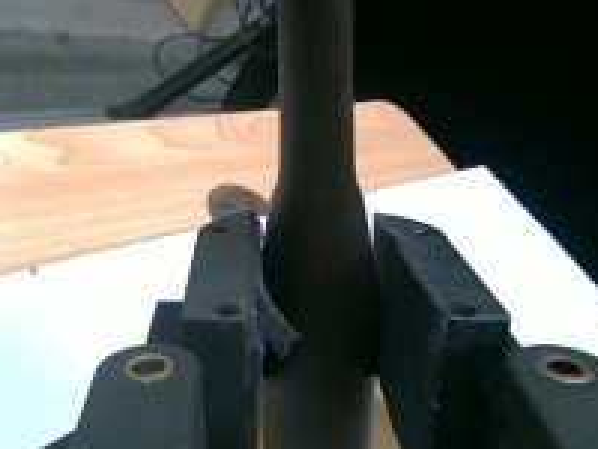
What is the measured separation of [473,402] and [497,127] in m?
1.265

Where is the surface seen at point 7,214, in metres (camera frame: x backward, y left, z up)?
(-0.307, 0.142, 0.005)

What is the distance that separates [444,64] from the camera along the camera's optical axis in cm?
133.3

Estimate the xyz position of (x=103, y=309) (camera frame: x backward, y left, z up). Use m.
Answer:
(-0.272, 0.084, -0.037)

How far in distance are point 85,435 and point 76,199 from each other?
0.296 meters

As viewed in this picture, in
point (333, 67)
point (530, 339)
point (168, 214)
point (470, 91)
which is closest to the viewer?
point (333, 67)

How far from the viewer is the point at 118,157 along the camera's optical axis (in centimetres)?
37.3

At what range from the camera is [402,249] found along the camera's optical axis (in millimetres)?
94

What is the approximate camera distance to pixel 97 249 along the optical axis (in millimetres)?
318

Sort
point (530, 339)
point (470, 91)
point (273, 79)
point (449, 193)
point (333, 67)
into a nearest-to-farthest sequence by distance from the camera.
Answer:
point (333, 67) → point (530, 339) → point (449, 193) → point (470, 91) → point (273, 79)

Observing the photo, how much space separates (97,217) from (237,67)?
4.435ft

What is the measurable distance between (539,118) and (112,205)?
1.036 meters

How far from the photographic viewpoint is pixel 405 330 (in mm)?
90

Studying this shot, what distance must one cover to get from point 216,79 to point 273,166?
132.7cm

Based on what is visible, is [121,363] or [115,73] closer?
[121,363]

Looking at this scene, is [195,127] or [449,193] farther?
[449,193]

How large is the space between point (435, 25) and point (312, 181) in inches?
52.05

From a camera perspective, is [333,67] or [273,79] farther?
[273,79]

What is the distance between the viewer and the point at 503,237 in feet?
1.603

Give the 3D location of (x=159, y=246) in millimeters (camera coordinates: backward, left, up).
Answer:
(-314, 68, -11)

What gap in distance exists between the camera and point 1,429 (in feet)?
0.713

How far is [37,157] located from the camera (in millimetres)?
343

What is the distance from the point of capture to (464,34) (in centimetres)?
129.1
